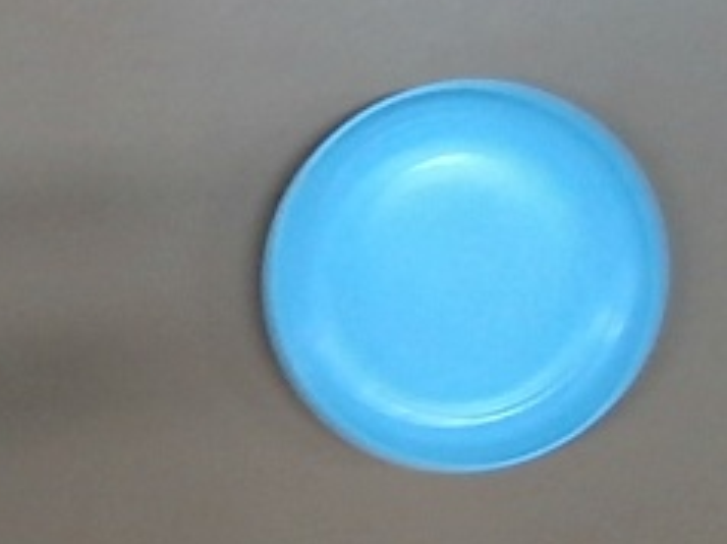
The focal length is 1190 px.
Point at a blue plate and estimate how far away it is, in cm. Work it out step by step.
Location: (465, 249)
Edge pixels: (264, 275), (667, 275)
Apparent size = 667 - 264 = 403 px
True size ≈ 20.0 cm
Distance = focal length · true size / apparent size = 1190 · 20.0 / 403 = 59.1 cm
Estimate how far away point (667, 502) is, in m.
0.624
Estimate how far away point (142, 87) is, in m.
0.602
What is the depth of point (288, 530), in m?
0.630
